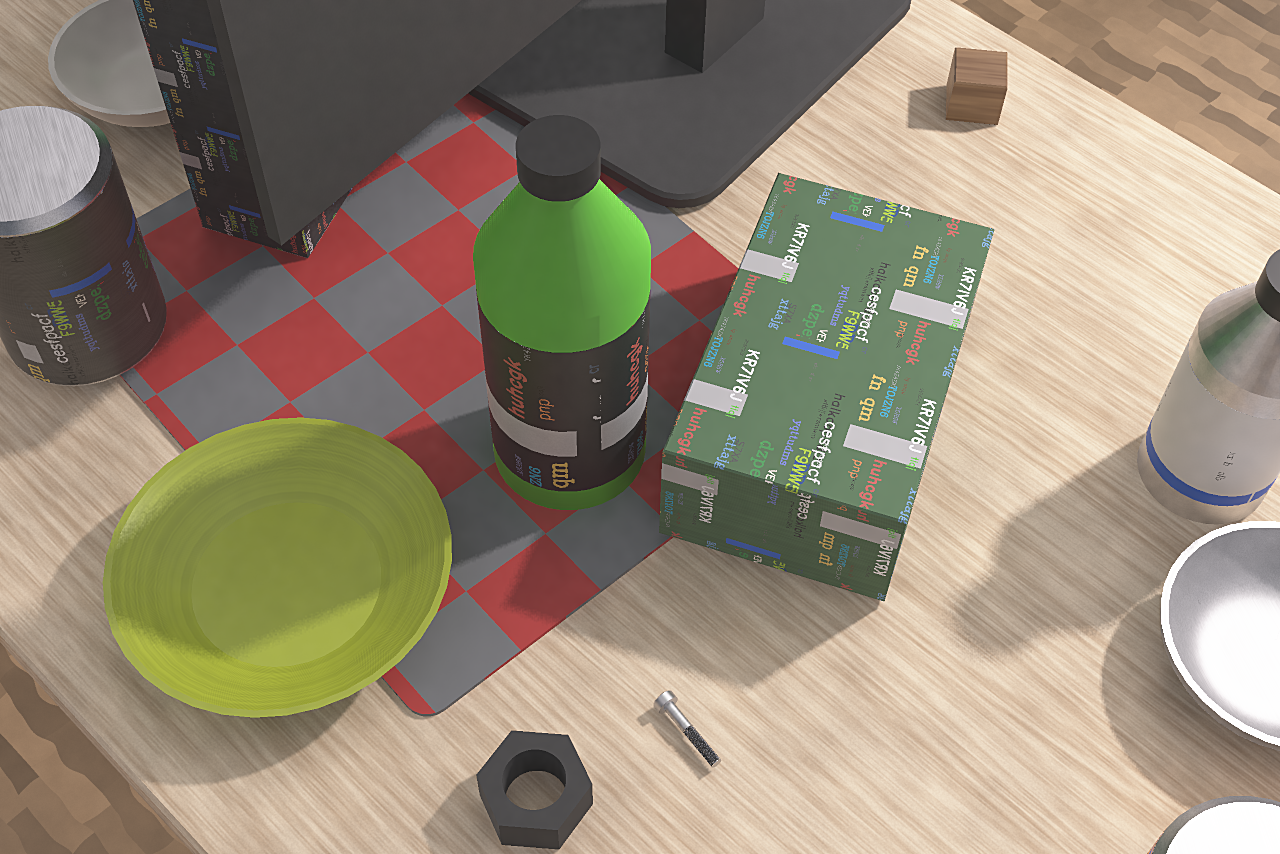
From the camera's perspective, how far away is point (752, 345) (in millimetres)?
680

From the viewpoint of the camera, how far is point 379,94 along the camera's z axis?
677 mm

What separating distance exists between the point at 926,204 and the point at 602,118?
170 millimetres

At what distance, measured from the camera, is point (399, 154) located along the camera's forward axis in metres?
0.83

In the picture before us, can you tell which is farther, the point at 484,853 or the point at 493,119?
the point at 493,119

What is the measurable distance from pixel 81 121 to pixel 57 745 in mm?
881

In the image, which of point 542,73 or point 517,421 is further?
point 542,73

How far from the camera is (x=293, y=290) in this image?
0.78 m

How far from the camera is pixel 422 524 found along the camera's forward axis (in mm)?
682

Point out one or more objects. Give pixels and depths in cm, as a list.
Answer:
- bottle [564, 323]: 60.1 cm
- can [71, 253]: 67.3 cm

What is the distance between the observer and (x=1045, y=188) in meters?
0.82

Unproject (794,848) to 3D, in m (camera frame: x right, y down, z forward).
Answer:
(0.059, 0.162, 0.624)

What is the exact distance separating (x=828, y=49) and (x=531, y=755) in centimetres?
42.8

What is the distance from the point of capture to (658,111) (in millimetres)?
835

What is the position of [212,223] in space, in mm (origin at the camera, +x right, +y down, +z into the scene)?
(-208, -99, 792)

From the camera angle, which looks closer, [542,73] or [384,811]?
[384,811]

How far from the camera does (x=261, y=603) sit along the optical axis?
2.213 ft

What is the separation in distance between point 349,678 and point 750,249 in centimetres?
25.1
